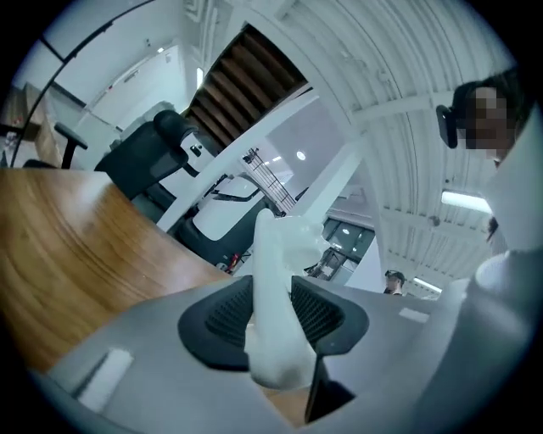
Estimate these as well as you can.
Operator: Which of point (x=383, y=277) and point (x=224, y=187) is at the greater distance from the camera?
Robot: Point (x=383, y=277).
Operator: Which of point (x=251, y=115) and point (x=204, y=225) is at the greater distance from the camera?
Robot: Point (x=251, y=115).
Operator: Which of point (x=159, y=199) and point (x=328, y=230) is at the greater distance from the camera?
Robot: Point (x=328, y=230).
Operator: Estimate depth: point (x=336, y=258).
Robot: 6.28 m.
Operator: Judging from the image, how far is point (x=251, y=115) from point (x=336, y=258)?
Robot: 7.09 m.
